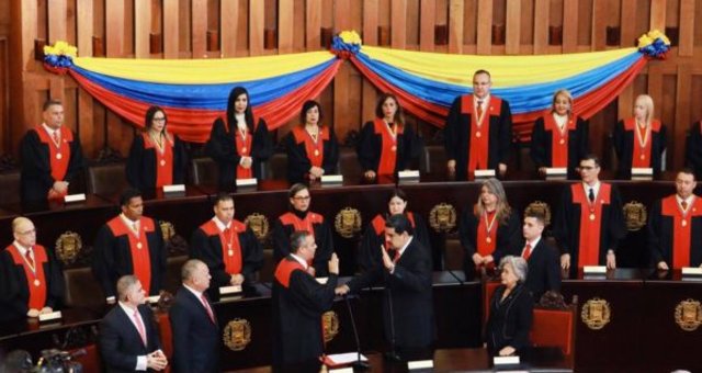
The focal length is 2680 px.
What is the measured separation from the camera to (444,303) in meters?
17.5

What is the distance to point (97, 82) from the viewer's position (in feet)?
65.3

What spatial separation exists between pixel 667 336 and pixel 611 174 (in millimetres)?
2572

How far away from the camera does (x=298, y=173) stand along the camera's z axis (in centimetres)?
1944

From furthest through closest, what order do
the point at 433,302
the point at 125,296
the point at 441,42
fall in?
1. the point at 441,42
2. the point at 433,302
3. the point at 125,296

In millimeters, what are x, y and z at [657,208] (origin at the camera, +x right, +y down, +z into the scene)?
(2111, 155, 18481)

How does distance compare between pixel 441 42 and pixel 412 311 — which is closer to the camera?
pixel 412 311

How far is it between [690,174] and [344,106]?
4.38 metres

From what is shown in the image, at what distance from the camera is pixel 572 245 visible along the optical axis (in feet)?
61.0

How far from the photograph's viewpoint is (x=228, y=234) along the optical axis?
1728cm

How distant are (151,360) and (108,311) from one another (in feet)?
4.70

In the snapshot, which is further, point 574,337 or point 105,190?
point 105,190

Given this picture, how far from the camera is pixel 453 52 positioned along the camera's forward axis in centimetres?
2191

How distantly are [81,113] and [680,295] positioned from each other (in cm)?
505

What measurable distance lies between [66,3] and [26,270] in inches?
145

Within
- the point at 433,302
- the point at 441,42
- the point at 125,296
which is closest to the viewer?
the point at 125,296

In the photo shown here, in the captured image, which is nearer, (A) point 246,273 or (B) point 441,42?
(A) point 246,273

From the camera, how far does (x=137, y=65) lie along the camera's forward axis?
20.2 metres

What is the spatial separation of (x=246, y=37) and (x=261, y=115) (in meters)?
0.63

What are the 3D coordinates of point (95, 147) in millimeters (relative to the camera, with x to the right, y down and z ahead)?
(-1920, -293, 20200)

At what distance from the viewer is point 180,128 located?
2055cm

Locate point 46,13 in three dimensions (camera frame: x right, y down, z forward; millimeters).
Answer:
(-2205, -1251, 19438)

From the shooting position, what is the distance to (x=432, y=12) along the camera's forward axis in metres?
21.8
